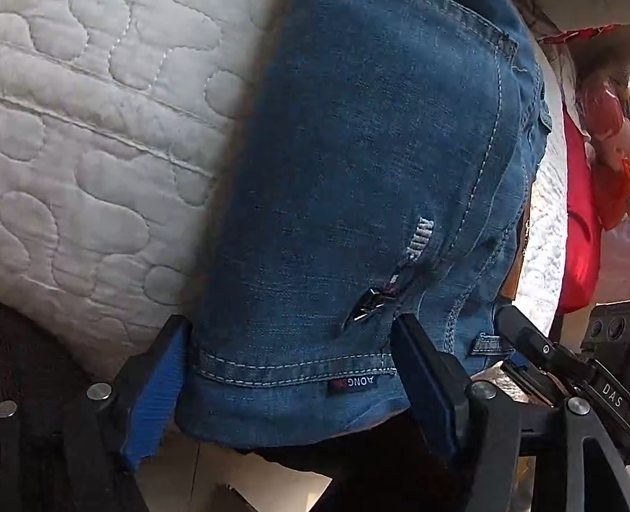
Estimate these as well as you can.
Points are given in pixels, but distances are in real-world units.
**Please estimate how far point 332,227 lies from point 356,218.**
7 mm

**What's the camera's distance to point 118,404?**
65 mm

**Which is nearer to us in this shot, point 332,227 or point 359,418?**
point 332,227

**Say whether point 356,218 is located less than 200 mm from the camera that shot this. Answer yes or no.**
yes

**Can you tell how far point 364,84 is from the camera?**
89 mm

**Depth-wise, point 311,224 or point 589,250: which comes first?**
point 311,224

